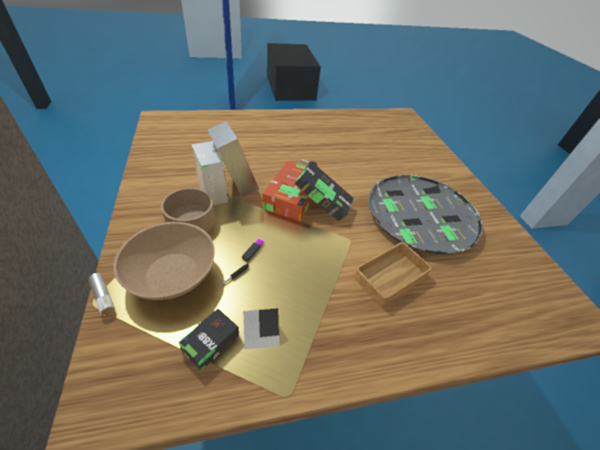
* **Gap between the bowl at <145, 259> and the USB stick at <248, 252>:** 0.05 m
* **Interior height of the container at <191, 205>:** 0.04 m
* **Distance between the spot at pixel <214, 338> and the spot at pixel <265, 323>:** 0.07 m
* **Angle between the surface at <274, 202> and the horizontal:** 89 deg
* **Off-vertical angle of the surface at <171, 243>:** 41 deg
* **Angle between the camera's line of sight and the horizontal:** 46 deg
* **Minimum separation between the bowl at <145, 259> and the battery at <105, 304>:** 0.03 m
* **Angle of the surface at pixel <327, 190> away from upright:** 60 deg
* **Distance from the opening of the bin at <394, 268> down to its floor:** 0.02 m
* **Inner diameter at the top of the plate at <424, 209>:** 0.22 m
